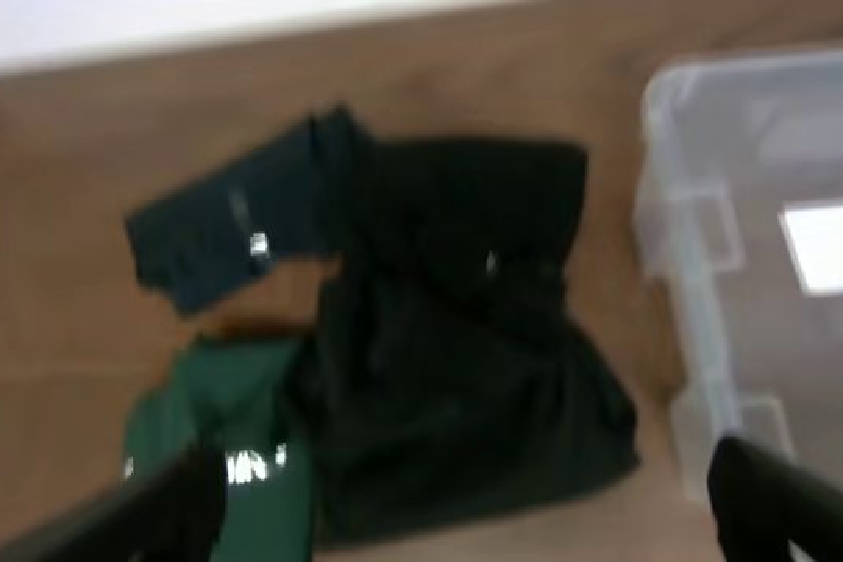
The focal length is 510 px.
In the left-right direction, how far is the dark green garment near [219, 405] from the fingers? Roughly is fine. Answer: left: 16 cm
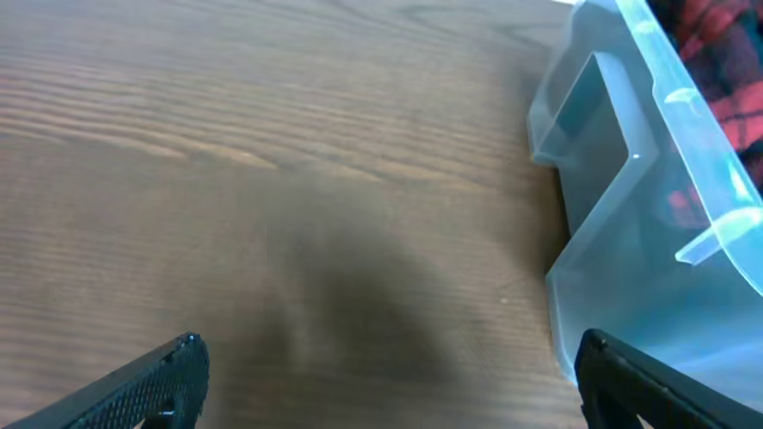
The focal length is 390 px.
In the left-right direction, how far is the plaid garment near [713, 28] from the fingers? Roughly is fine. Answer: right: 15 cm
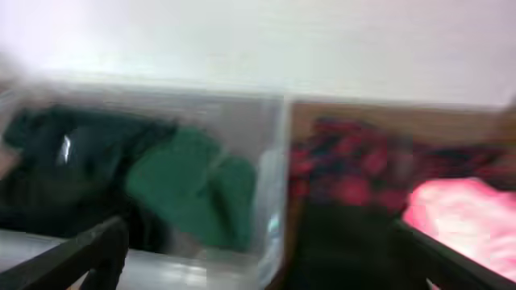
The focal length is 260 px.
In the left-right direction, how far is the dark green garment near [190, 181] from the fingers? Roughly is fine. Answer: left: 8 cm
